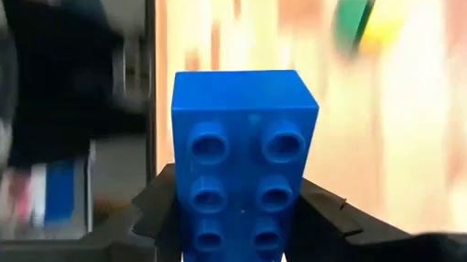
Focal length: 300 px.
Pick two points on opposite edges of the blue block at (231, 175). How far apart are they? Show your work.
Physical size: about 3.1 cm
Endpoints: (176, 176), (301, 174)
Size in pixels = sqrt((301 - 176)^2 + (176 - 174)^2) = 125 px
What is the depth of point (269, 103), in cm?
6.7
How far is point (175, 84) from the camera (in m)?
0.08
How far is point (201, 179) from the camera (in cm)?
7.5
